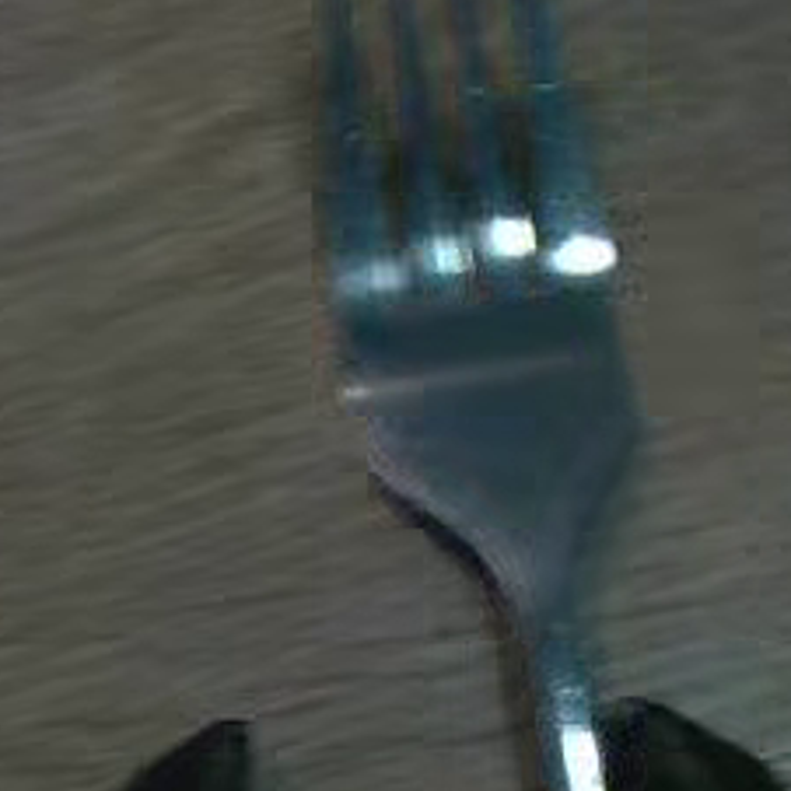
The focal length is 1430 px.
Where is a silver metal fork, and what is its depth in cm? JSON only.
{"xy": [470, 236], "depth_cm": 11.6}
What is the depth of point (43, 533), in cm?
11.5
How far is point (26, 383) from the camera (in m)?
0.119
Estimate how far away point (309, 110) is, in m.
0.123
